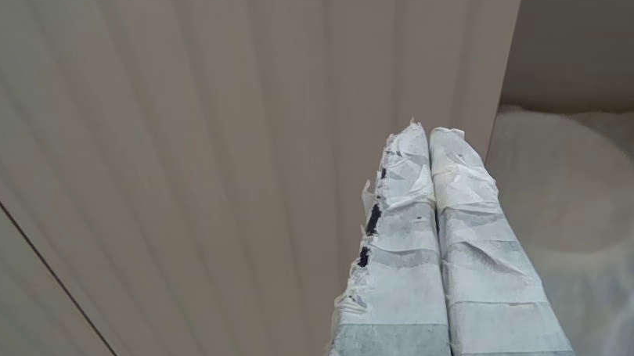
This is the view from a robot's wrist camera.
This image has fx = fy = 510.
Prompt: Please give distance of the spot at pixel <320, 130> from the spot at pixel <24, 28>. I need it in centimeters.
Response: 19.5 centimeters

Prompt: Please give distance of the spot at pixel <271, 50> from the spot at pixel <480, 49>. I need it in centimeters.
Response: 13.4 centimeters

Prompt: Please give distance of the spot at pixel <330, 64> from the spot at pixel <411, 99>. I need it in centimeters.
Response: 6.1 centimeters

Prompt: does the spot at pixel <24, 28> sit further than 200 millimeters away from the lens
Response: yep

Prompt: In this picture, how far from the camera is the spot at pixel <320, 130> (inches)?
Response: 14.9 inches

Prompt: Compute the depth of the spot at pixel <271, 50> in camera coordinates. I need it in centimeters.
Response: 33.5 centimeters

